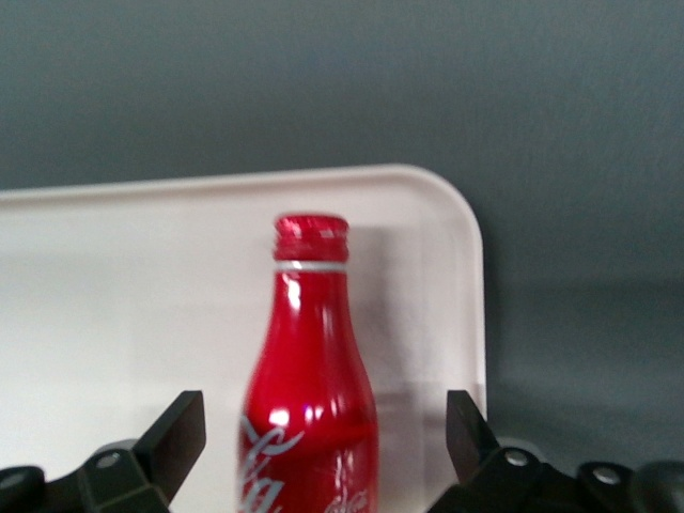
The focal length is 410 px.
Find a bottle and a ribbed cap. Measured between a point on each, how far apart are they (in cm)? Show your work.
Bottle: at (310, 419), depth ≈ 13.8 cm
Ribbed cap: at (314, 237), depth ≈ 15.1 cm
Difference across the image ≈ 6.2 cm
Depth difference = 15.1 − 13.8 = 1.3 cm
Straight-line distance = √(difference across the image² + depth difference²) = √(6.2² + 1.3²) = 6.3 cm
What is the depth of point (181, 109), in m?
0.207
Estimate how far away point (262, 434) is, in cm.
14.1
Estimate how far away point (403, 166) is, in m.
0.186
